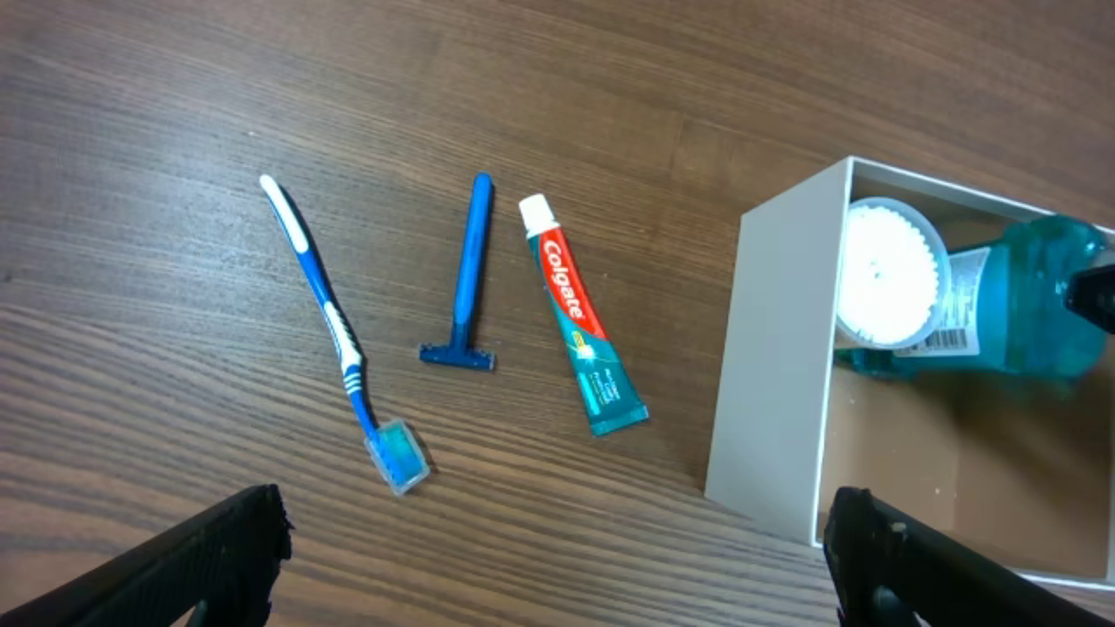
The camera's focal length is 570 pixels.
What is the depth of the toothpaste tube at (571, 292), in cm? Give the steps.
True size ~ 14.3 cm
Endpoints: (534, 195), (622, 426)
Size in the image = sqrt((622 - 534)**2 + (426 - 195)**2) = 247 px
Distance from the camera = focal length * true size / size in the image = 570 * 14.3 / 247 = 33.0 cm
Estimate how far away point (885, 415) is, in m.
0.374
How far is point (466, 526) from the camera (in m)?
0.317
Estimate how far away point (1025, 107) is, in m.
0.430
